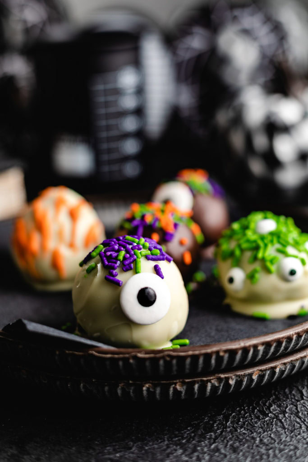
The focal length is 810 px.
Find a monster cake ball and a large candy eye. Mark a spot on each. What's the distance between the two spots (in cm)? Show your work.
Monster cake ball: at (130, 294), depth ≈ 27.7 cm
Large candy eye: at (145, 298), depth ≈ 27.6 cm
Difference in the image plane ≈ 0.5 cm
Depth difference = 27.7 - 27.6 = 0.1 cm
Straight-line distance = √(difference in the image plane² + depth difference²) = √(0.5² + 0.1²) = 0.5 cm
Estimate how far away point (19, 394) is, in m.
0.289
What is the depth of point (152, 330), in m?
0.282
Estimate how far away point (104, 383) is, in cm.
26.4
